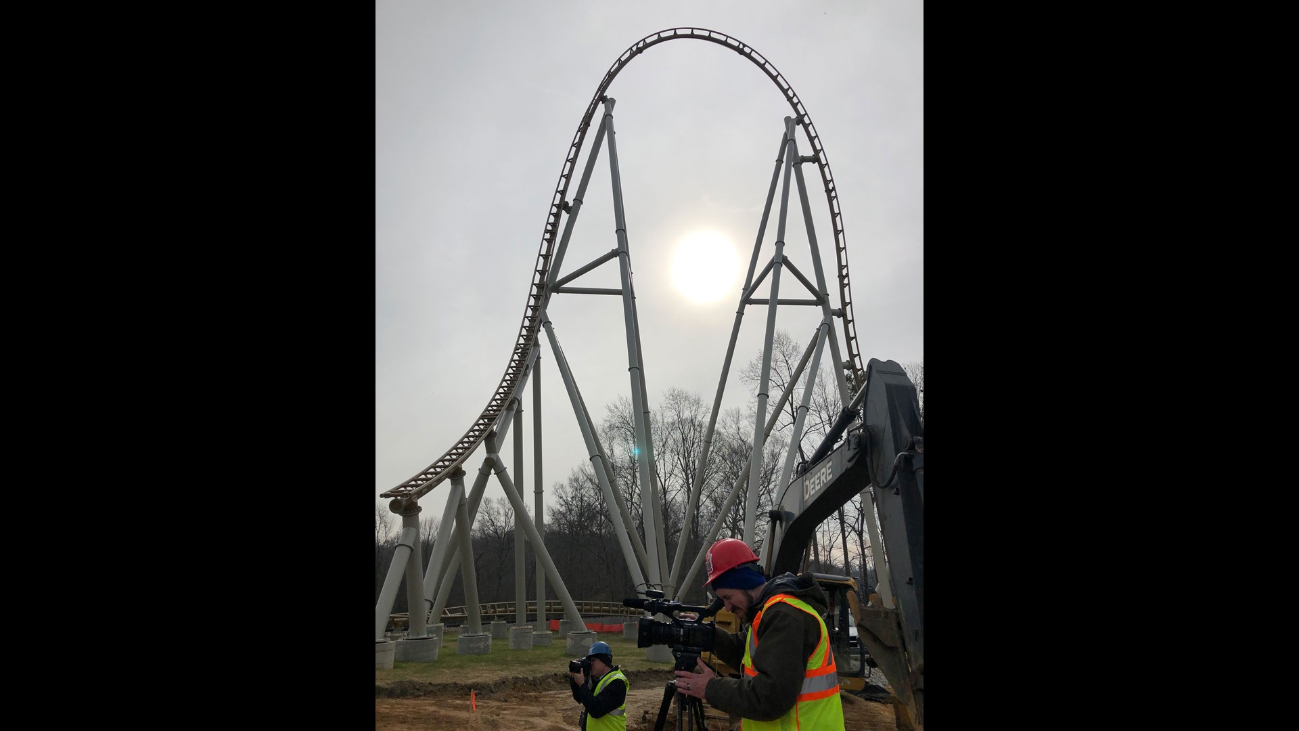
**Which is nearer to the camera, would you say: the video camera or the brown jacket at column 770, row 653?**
The nearer one is the brown jacket.

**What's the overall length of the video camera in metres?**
close to 0.51 m

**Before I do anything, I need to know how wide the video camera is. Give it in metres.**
0.23 m

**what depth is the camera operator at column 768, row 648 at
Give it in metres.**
Roughly 3.65 m.

